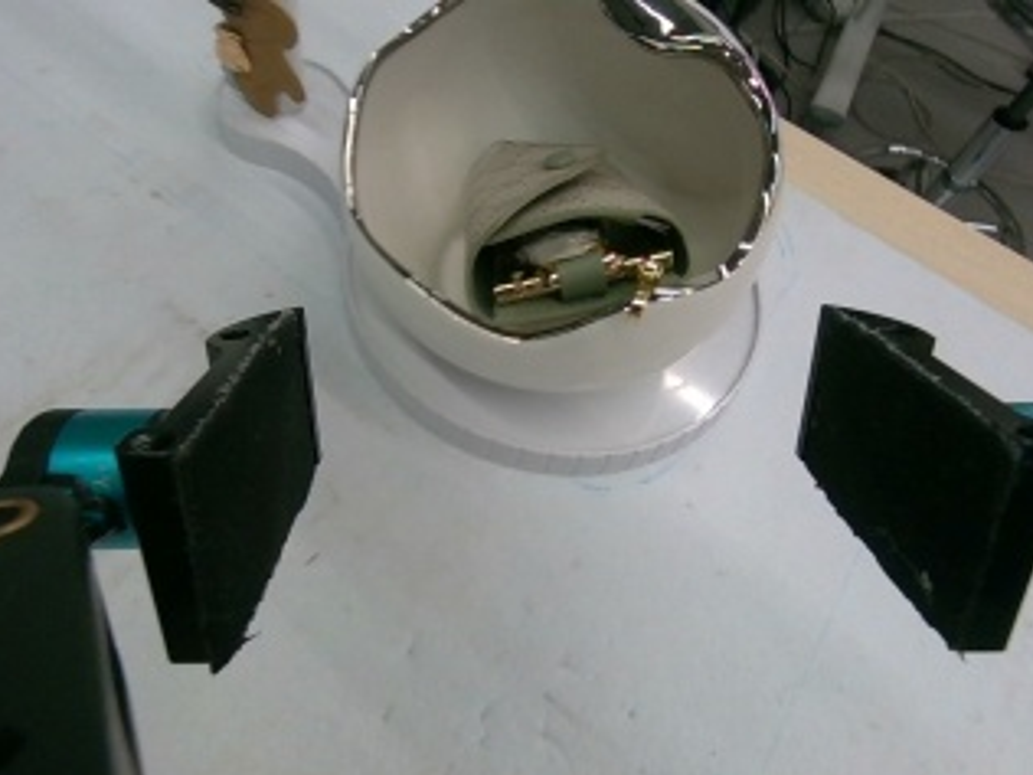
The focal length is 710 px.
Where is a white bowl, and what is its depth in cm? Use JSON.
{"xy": [622, 73], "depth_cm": 22.2}
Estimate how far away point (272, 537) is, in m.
0.093
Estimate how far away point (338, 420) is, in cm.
24.9
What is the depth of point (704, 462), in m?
0.264
